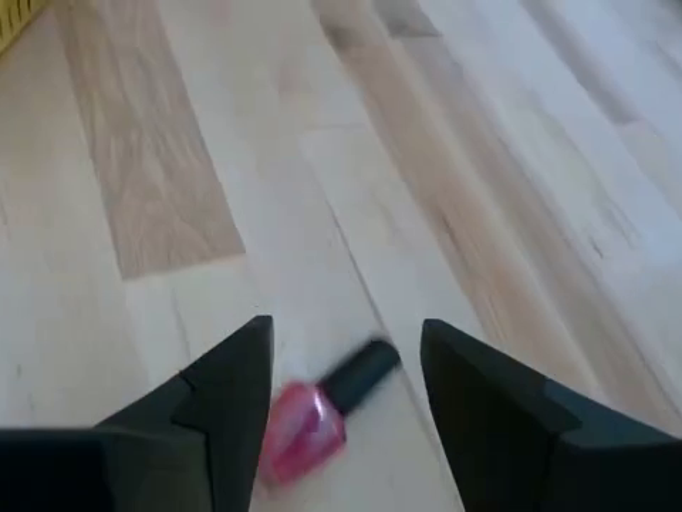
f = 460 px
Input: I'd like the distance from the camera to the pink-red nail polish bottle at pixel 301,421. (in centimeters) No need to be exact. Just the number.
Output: 14
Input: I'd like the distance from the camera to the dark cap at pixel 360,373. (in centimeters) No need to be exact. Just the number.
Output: 17
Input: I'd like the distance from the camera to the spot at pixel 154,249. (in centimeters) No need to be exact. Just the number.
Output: 17
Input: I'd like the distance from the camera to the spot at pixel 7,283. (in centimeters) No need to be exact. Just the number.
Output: 14
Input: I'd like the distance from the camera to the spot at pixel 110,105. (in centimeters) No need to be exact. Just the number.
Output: 19
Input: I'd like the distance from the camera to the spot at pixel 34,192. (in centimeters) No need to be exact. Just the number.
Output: 16
